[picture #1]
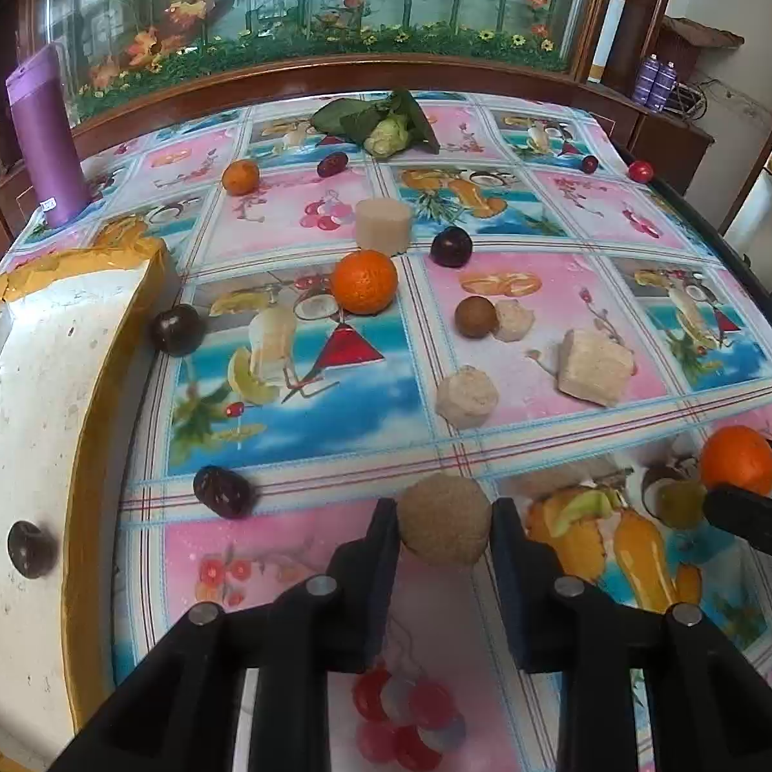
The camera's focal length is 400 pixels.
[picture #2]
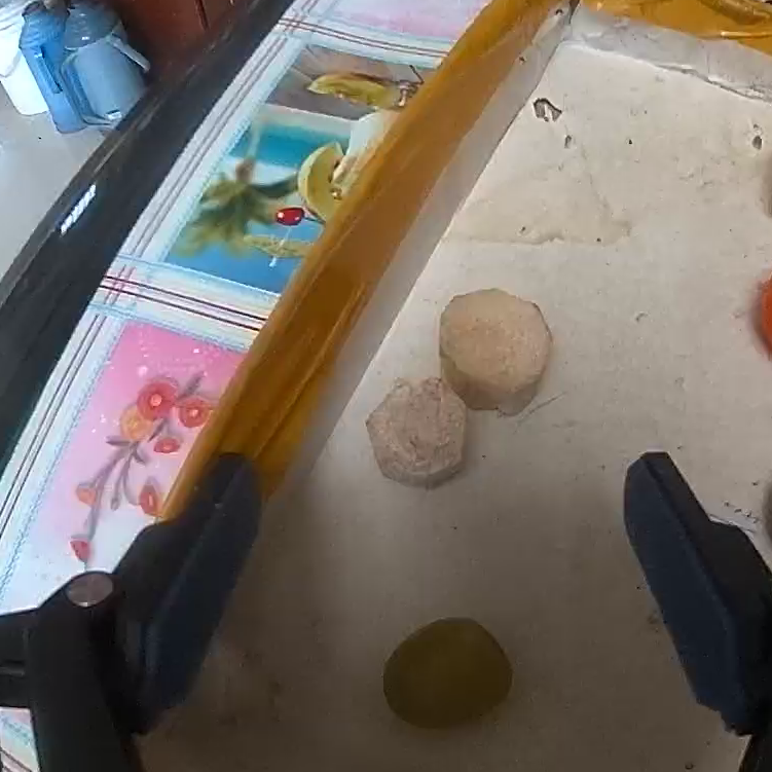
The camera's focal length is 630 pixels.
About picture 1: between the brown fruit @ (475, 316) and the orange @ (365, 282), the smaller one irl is the brown fruit.
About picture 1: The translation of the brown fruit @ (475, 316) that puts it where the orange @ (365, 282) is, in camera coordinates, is 5.4 cm left, 1.6 cm up and 0.7 cm back.
